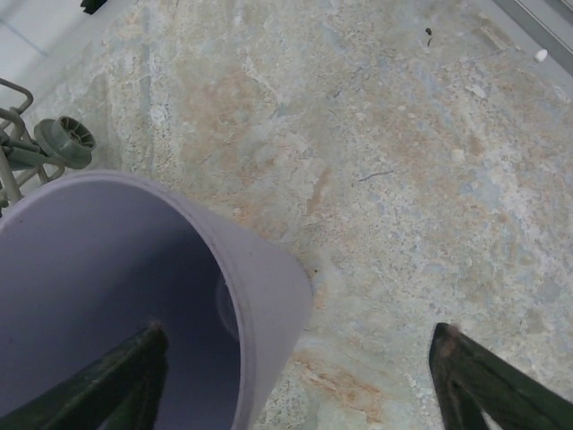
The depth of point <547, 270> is 7 in.
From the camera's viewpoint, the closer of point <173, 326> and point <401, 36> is point <173, 326>.
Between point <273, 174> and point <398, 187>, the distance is 3 in.
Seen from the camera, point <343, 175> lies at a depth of 8 in.
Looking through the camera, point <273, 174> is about 8 in away.
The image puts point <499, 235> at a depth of 7 in.
